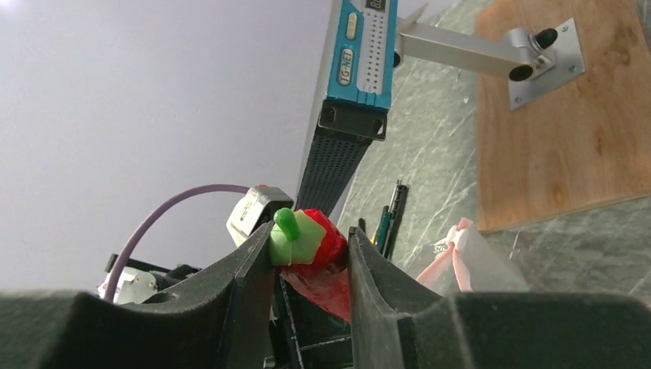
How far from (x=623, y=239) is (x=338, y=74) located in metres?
0.328

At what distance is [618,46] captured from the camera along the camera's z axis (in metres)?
0.400

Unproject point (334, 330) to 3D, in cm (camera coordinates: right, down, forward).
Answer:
(0.7, 11.7, 28.3)

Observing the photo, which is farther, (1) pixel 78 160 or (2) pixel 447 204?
(1) pixel 78 160

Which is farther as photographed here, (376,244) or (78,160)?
(78,160)

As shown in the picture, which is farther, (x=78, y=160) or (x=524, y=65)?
(x=78, y=160)

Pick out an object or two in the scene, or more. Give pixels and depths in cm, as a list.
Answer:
- wooden plate (561, 121): 43.0 cm

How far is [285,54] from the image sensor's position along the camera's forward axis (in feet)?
2.955

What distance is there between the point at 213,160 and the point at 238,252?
2.571ft

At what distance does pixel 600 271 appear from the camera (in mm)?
347

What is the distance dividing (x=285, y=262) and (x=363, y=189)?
0.729 m

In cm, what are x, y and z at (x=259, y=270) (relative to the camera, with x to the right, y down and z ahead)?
(-2.0, 2.6, 10.9)

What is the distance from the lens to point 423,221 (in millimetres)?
614

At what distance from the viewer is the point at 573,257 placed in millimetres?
373

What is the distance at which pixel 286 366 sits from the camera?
0.283m

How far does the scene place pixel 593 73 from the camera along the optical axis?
1.360 feet

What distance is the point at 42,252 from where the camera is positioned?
2.402 feet

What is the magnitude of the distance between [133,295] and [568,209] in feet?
1.449
